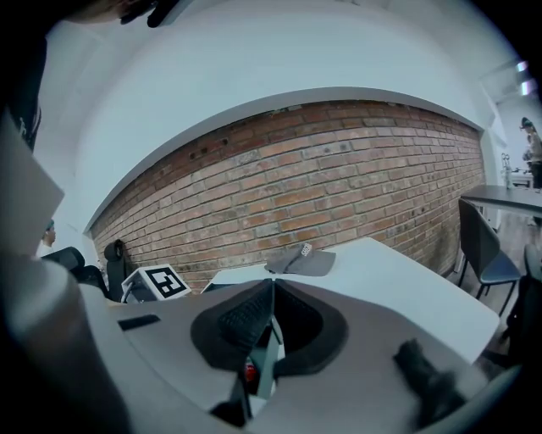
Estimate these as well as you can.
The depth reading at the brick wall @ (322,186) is 21.7 inches.
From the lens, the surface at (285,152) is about 21.4 inches away.
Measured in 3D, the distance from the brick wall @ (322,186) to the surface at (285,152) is 9.0 inches.
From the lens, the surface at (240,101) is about 15.3 inches away.
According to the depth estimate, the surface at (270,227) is 23.5 inches from the camera.
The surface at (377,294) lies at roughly 9.8 inches from the camera.
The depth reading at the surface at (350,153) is 20.4 inches.
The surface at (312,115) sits 19.8 inches from the camera.
